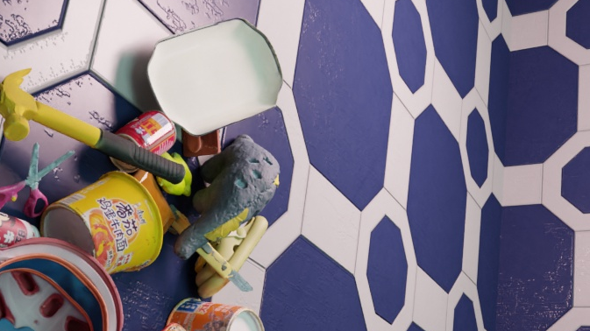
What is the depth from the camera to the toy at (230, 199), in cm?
131.4
